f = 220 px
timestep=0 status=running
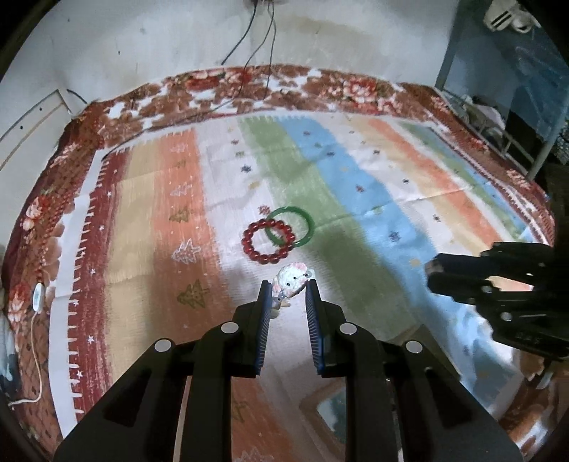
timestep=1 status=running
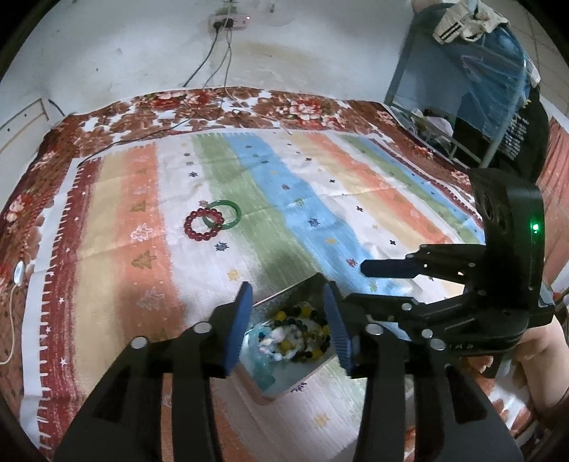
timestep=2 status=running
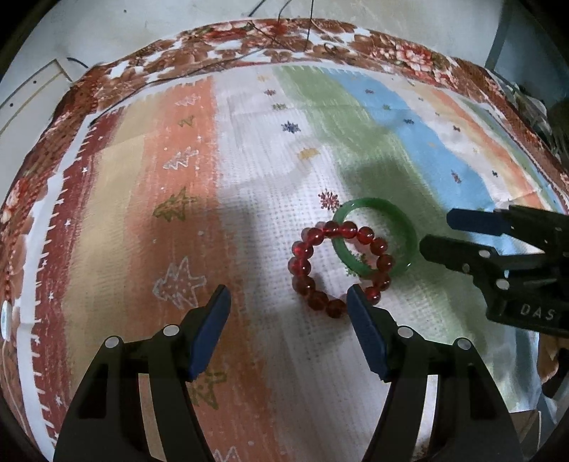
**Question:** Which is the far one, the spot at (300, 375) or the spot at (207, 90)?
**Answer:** the spot at (207, 90)

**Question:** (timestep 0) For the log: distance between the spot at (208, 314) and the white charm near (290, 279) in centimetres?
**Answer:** about 15.4 centimetres

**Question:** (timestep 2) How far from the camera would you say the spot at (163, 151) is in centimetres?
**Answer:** about 20.9 centimetres

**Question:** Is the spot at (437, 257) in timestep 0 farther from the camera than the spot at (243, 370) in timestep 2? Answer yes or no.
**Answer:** yes

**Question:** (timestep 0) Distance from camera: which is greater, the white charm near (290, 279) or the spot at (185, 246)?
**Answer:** the spot at (185, 246)

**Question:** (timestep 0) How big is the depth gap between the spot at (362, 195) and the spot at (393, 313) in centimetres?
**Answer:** about 13.7 centimetres

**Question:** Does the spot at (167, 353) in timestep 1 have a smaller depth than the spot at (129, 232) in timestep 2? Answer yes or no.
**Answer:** yes

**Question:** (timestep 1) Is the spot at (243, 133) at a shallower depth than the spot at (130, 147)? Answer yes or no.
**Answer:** no

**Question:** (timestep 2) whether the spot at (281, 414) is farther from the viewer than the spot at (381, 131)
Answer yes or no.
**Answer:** no

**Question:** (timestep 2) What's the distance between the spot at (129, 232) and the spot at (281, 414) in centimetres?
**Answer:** about 18.4 centimetres

